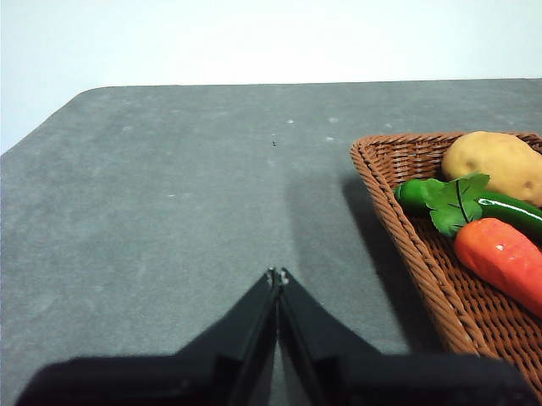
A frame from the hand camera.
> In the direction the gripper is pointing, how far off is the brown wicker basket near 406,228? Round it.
About 11 centimetres.
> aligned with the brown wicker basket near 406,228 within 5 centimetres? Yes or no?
No.
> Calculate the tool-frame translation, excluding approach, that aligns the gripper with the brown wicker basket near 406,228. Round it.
8 centimetres to the right, then 3 centimetres down.
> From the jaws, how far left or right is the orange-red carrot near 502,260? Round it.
15 centimetres to the right.
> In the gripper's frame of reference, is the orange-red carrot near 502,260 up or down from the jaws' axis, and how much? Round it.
5 centimetres down.
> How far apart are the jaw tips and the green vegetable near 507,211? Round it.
About 26 centimetres.
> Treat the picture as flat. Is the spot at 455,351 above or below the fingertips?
Below.
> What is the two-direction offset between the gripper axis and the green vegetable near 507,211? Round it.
19 centimetres to the right, then 4 centimetres down.
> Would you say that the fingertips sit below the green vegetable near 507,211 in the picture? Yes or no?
Yes.
